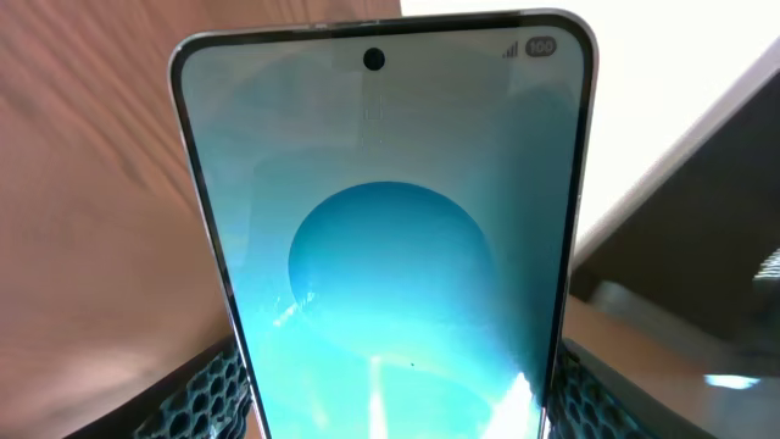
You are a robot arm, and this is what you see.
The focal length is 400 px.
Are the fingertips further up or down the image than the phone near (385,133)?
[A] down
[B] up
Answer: A
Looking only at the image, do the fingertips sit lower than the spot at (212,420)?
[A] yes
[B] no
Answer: B
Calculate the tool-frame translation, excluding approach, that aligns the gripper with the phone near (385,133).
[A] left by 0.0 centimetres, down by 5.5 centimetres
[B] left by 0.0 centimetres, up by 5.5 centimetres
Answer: B
